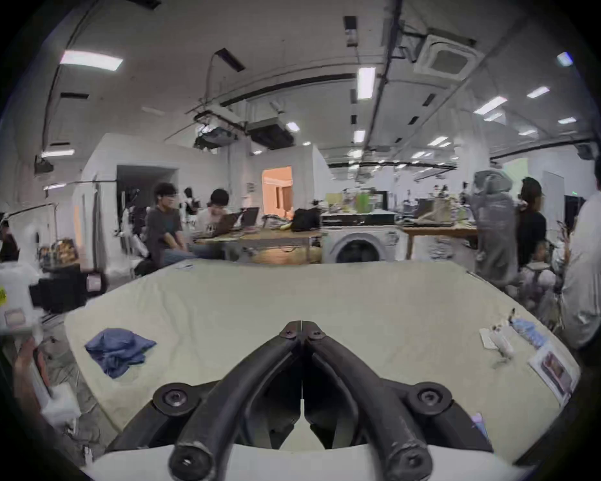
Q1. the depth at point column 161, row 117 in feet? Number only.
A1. 14.8

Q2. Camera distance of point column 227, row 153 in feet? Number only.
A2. 19.2

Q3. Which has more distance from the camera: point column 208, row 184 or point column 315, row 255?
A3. point column 208, row 184

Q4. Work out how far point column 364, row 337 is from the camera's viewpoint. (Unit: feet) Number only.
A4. 1.4

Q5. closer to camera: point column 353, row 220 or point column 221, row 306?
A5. point column 221, row 306

